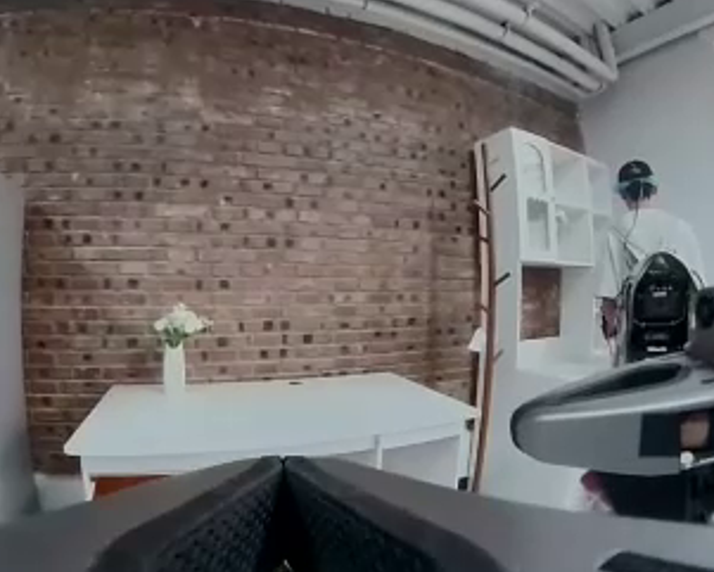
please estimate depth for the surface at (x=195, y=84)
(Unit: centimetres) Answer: 130.0 cm
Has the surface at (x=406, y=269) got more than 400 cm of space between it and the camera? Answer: no
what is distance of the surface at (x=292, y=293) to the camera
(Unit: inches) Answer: 58.7 in
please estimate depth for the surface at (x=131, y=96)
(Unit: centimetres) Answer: 117.9 cm
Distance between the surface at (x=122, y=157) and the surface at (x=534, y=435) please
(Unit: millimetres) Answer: 1534 mm
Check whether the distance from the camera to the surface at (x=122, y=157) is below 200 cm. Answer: yes
